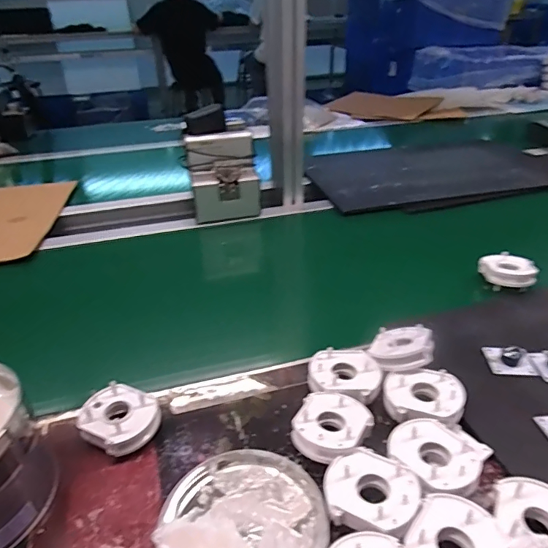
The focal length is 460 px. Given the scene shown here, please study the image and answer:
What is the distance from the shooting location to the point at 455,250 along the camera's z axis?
95.7 centimetres

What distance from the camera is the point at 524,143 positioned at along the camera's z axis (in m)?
1.23

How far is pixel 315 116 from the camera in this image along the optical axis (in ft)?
4.90

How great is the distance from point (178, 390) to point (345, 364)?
0.18 m

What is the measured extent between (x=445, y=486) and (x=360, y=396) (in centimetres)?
11.1

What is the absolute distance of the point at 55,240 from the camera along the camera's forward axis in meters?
0.81

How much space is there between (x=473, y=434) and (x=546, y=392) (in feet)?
0.35

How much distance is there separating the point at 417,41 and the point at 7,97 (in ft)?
6.27

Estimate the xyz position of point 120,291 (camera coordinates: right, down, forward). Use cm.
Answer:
(-29.2, 3.4, 86.6)

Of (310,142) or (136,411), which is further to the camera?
(310,142)

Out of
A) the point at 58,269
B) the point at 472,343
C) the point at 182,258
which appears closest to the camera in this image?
the point at 472,343

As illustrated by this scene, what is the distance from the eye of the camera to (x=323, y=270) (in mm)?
1048

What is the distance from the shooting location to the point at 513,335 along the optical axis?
53.5 cm

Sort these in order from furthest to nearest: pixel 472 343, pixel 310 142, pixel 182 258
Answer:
pixel 310 142, pixel 182 258, pixel 472 343

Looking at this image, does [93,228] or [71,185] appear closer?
[93,228]

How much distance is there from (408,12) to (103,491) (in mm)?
2548

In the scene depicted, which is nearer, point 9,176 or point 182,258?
point 182,258

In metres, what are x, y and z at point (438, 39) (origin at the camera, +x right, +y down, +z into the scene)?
(0.840, -1.198, 2.323)

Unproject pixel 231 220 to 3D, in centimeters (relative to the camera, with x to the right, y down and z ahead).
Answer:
(-8.0, -10.2, 86.5)

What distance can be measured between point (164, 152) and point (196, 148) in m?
0.86

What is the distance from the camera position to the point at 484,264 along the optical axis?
641 millimetres

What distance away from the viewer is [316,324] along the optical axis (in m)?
1.09

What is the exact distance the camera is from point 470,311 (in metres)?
0.56
